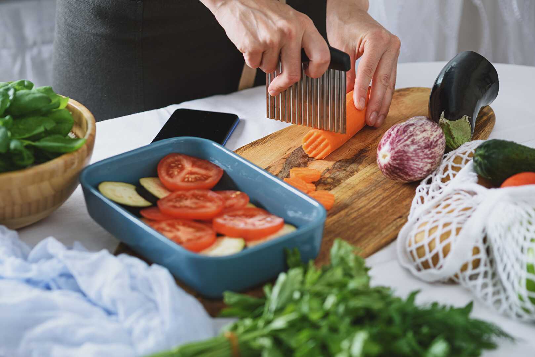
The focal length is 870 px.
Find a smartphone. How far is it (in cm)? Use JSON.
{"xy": [199, 125], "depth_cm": 104.4}
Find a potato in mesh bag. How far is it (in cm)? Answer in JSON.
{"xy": [441, 232], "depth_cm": 79.3}
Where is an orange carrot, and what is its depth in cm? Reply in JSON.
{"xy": [333, 139], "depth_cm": 100.2}
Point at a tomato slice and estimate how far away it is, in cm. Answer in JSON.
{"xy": [247, 223], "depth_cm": 78.3}
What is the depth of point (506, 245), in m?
0.76
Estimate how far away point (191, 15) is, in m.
1.17
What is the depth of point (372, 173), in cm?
96.3
